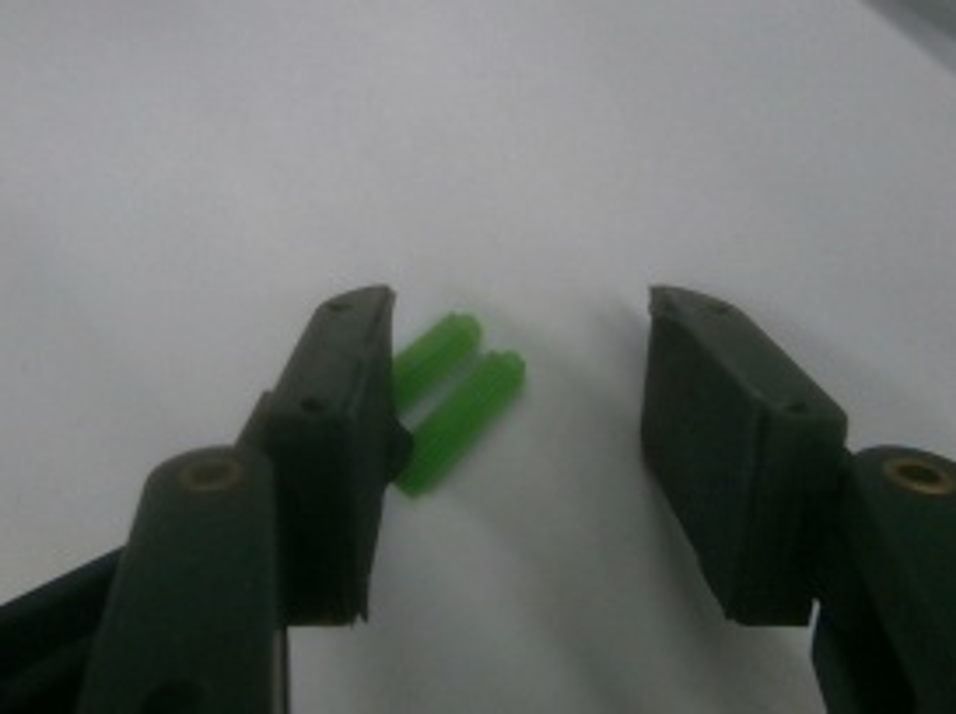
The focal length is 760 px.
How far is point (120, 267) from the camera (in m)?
0.124
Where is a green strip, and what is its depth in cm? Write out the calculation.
Position in the image: (446, 432)
Edges: (399, 487), (517, 358)
Apparent size = sqrt((517 - 399)^2 + (487 - 358)^2) = 175 px
Actual size: about 2.6 cm
Depth = focal length * actual size / apparent size = 760 * 2.6 / 175 = 11.3 cm
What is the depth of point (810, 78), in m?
0.119
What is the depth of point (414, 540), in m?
0.111
